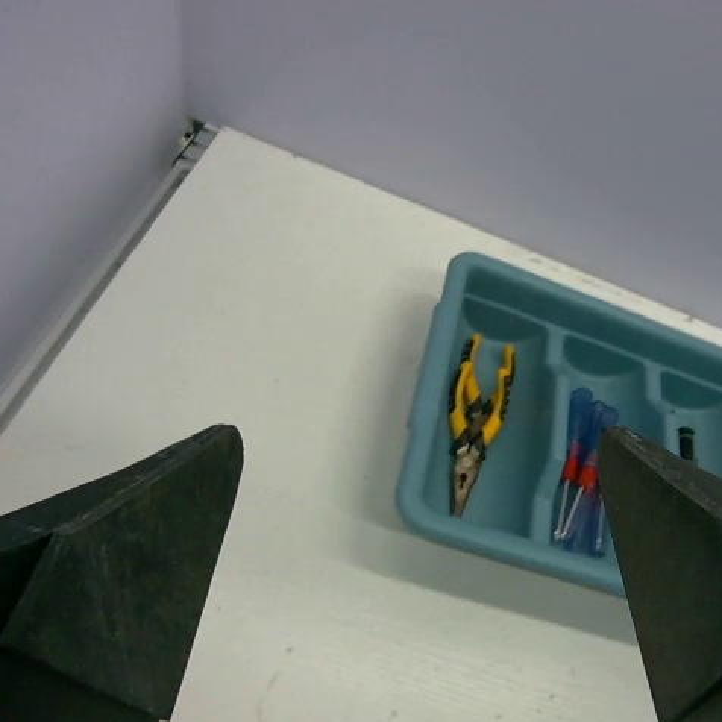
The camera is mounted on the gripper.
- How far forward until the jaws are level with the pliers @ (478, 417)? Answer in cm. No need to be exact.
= 24
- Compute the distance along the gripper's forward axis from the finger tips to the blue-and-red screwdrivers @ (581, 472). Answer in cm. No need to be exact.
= 20
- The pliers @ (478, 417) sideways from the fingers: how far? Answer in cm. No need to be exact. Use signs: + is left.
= -4
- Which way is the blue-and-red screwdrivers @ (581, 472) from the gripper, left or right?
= right
